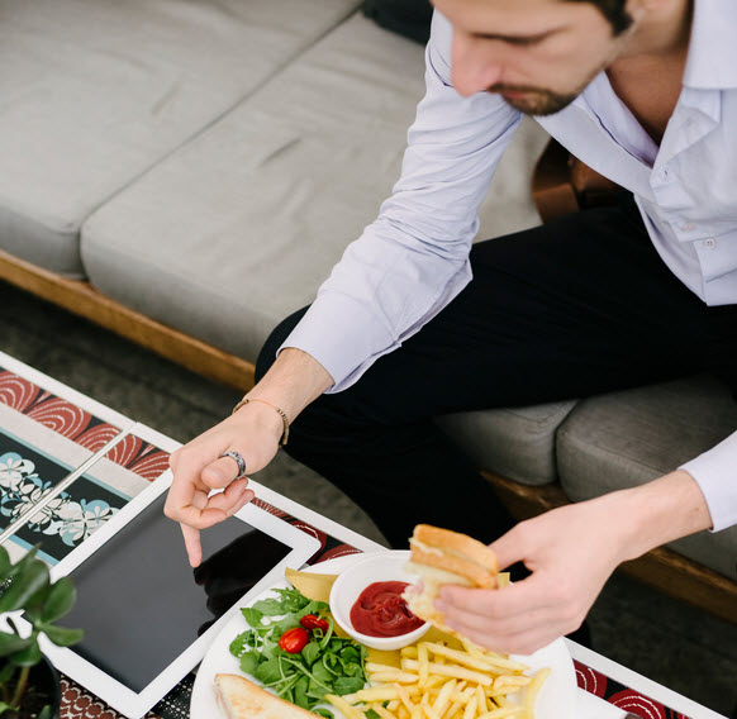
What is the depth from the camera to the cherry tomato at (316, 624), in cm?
106.9
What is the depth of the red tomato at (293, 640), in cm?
104.5
